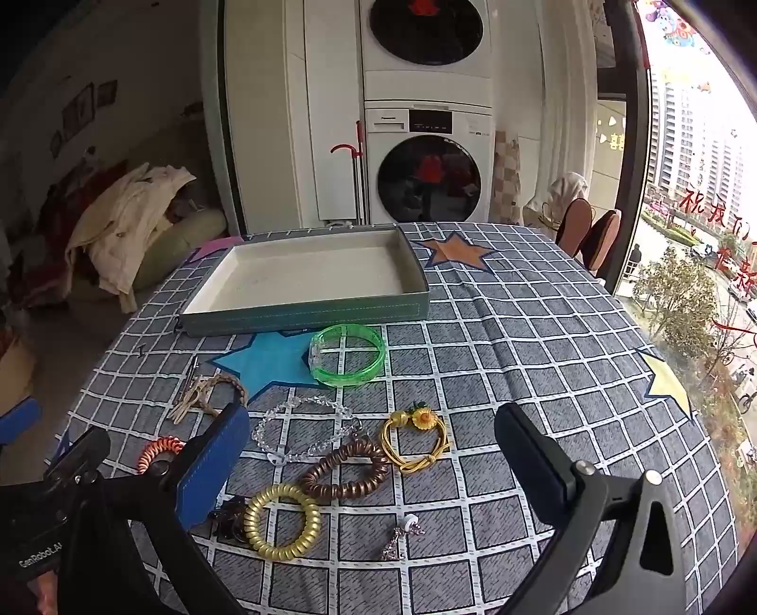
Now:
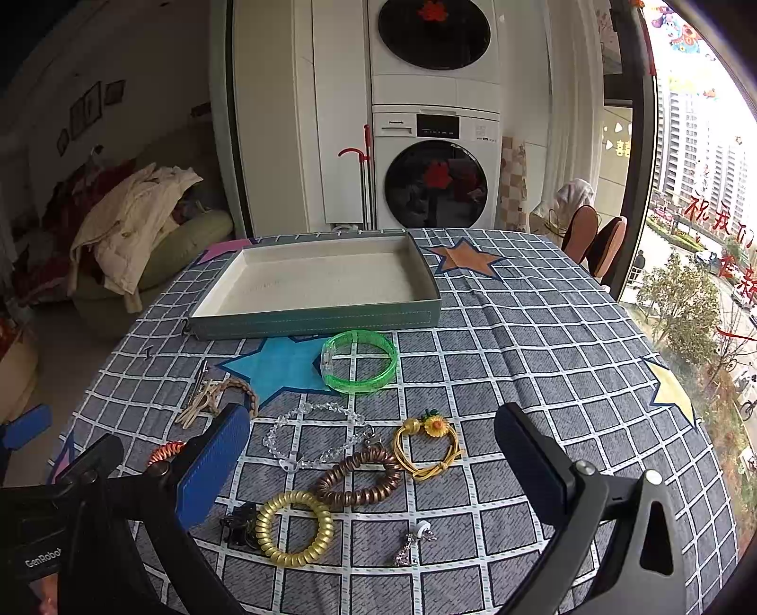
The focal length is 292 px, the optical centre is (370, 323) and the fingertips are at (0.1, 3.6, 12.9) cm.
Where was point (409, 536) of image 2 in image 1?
[396, 529]
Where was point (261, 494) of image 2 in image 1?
[250, 488]
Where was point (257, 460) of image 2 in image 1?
[245, 453]
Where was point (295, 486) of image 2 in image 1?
[283, 479]
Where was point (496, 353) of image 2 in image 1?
[486, 345]
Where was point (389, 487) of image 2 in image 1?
[376, 480]
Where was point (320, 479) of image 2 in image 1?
[307, 473]
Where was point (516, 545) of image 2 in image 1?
[507, 540]
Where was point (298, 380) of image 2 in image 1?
[286, 374]
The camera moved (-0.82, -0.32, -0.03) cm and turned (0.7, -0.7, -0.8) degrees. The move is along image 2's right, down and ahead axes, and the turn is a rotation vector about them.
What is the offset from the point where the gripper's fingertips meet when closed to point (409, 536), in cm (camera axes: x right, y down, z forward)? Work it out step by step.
In image 1: (396, 529)
Lens distortion: too large to triangulate
Depth ≈ 14.7 cm
Right of the camera ≈ 2.5 cm
Down from the camera ≈ 13.5 cm
From the fingertips = (right, down, depth) − fingertips = (2.5, 13.5, 14.7) − (0.1, 3.6, 12.9) = (2.4, 9.9, 1.8) cm
Between the fingers? no
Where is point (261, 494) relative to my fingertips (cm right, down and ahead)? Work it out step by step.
In image 1: (250, 488)
Lens distortion: too large to triangulate
Depth ≈ 17.3 cm
Right of the camera ≈ -7.8 cm
Down from the camera ≈ 12.3 cm
From the fingertips = (right, down, depth) − fingertips = (-7.8, 12.3, 17.3) − (0.1, 3.6, 12.9) = (-7.9, 8.7, 4.4) cm
Between the fingers? no
